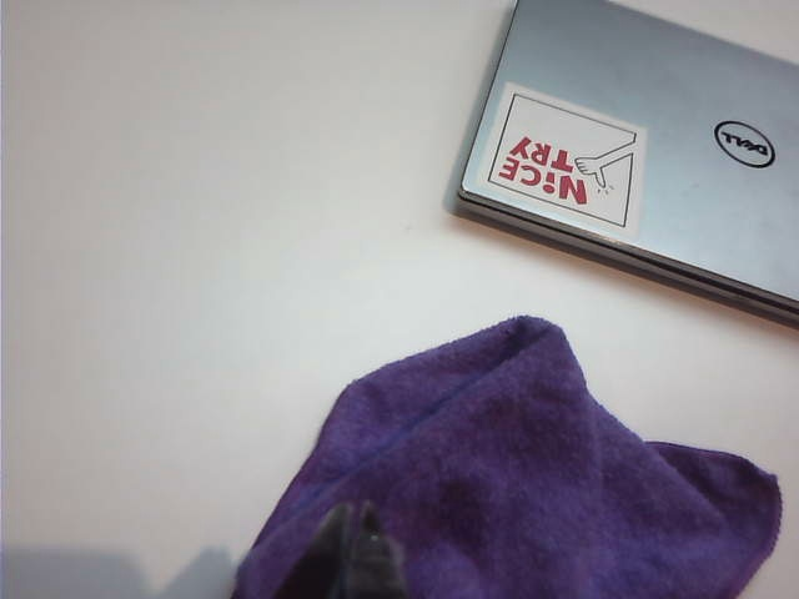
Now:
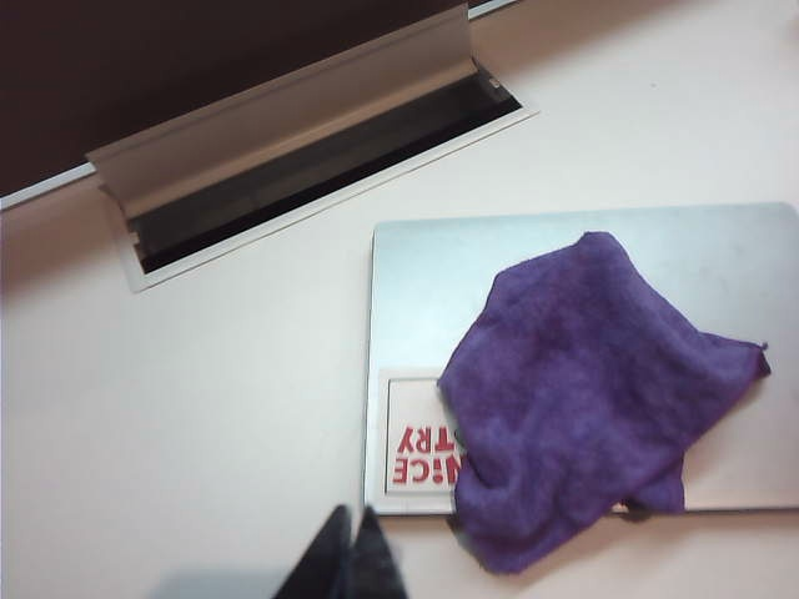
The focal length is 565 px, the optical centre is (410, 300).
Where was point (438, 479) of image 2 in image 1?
[549, 189]
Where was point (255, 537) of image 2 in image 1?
[321, 182]
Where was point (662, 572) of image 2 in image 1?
[759, 362]
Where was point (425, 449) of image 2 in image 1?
[540, 161]
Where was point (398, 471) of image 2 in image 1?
[507, 168]
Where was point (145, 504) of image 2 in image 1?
[202, 111]
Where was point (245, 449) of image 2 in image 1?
[329, 108]
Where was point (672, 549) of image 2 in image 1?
[772, 347]
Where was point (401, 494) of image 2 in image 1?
[505, 188]
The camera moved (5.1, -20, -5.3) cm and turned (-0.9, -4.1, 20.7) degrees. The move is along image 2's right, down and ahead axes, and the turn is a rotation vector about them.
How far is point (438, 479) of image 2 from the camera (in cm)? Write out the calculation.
Same point in image 1: (549, 189)
Lens distortion: small
Without the rotation = (549, 189) rotated by (0.9, 4.1, -20.7) degrees = (541, 128)
Parallax in y = 128 - 479 = -351 px
Pixels from centre = 128 - 300 = -172 px
Depth = (focal length * move down - pixels from centre * move ahead) / parallax = (565 * (-20) - (-172) * (-5.3)) / (-351) = (-11300 - 911.6) / (-351) = -12211.6 / (-351) = 34.8 cm
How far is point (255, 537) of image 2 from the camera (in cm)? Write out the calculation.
Same point in image 1: (321, 182)
Lens distortion: small
Without the rotation = (321, 182) rotated by (0.9, 4.1, -20.7) degrees = (324, 206)
Parallax in y = 206 - 537 = -331 px
Pixels from centre = 206 - 300 = -94 px
Depth = (focal length * move down - pixels from centre * move ahead) / parallax = (565 * (-20) - (-94) * (-5.3)) / (-331) = (-11300 - 498.2) / (-331) = -11798.2 / (-331) = 35.6 cm
